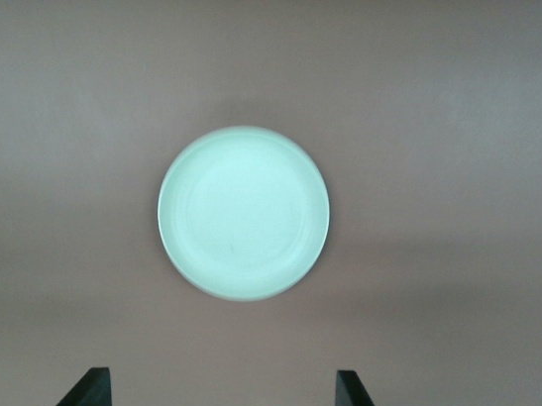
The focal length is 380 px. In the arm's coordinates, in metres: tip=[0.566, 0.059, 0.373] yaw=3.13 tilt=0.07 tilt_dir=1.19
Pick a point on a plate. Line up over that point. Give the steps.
Plate: at (244, 203)
Spot straight below the gripper: (247, 235)
Error right in the image ≈ -0.005 m
Error up in the image ≈ 0.044 m
Image right, in the arm's axes = (cos(yaw), sin(yaw)) = (cos(3.13), sin(3.13)) = (-1.000, 0.012)
Image up, in the arm's axes = (-sin(yaw), cos(yaw)) = (-0.012, -1.000)
Move = error right × image right + error up × image up = -0.005 × (-1.000, 0.012) + 0.044 × (-0.012, -1.000) = (0.004, -0.044) m
New position = tip + move = (0.566, 0.059) + (0.004, -0.044) = (0.570, 0.015) m
Length of the move = √(0.004² + (-0.044)²) = 0.044 m
Lined up already (within 0.02 m)? 0.044 ≥ 0.02, so no
